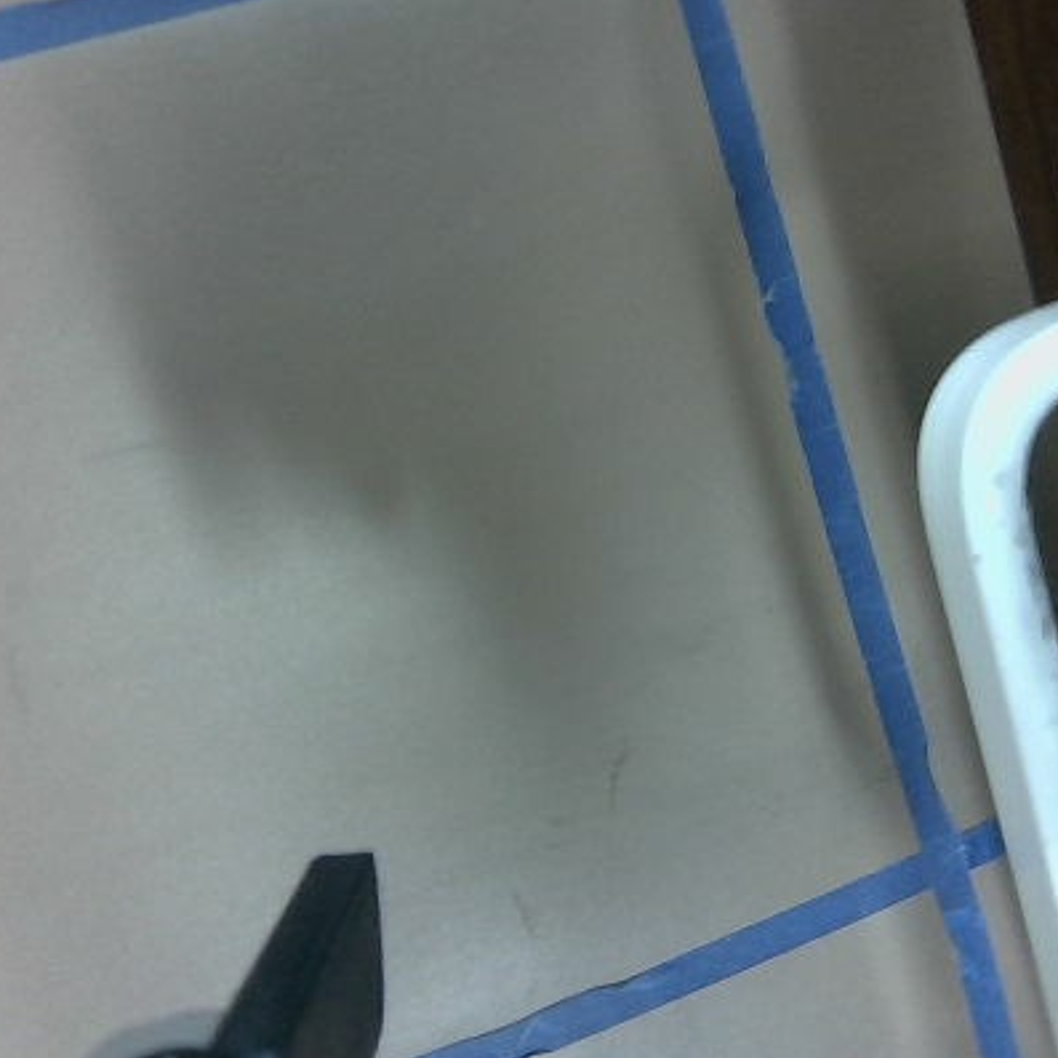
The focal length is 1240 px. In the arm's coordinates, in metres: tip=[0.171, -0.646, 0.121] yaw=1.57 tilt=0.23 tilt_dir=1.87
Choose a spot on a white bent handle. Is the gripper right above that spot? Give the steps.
White bent handle: at (1008, 379)
Going straight down, the gripper lands at: (593, 663)
Offset right in the image: about 0.047 m
Offset up in the image: about 0.063 m
Image right, in the arm's axes = (cos(yaw), sin(yaw)) = (cos(1.57), sin(1.57)) = (0.001, 1.000)
Image up, in the arm's axes = (-sin(yaw), cos(yaw)) = (-1.000, 0.001)
Move = offset right * image right + offset up * image up = 0.047 * (0.001, 1.000) + 0.063 * (-1.000, 0.001) = (-0.063, 0.047) m
New position = tip + move = (0.171, -0.646) + (-0.063, 0.047) = (0.108, -0.599) m
Distance to move = sqrt((-0.063)^2 + 0.047^2) = 0.079 m
Lined up (within 0.02 m)? 0.079 >= 0.02, so no
